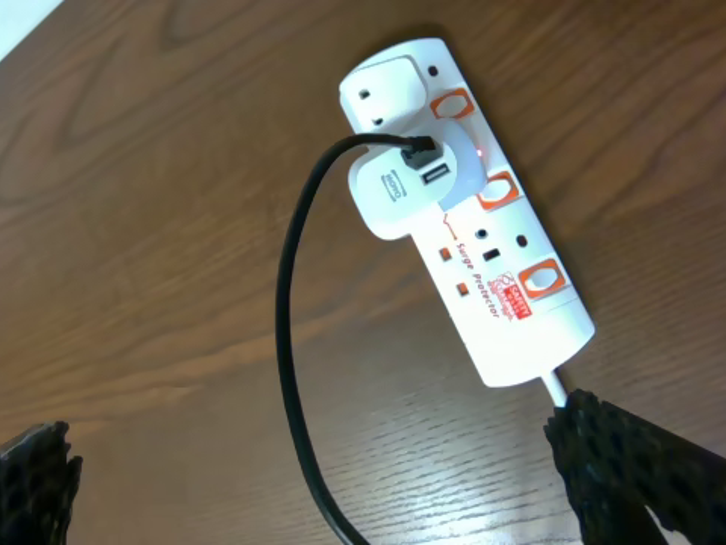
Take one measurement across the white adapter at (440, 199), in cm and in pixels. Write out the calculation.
Actual size ≈ 20.3 cm
Edges: (366, 61), (537, 377)
Apparent size = √((537 - 366)² + (377 - 61)²) = 359 px
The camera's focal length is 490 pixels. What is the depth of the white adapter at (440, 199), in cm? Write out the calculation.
Depth = focal length × actual size / apparent size = 490 × 20.3 / 359 = 27.7 cm
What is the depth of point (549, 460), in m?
0.29
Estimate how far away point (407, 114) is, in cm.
28.2
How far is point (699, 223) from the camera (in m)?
0.25
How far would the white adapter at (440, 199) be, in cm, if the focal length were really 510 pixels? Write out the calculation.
Depth = focal length × actual size / apparent size = 510 × 20.3 / 359 = 28.8 cm
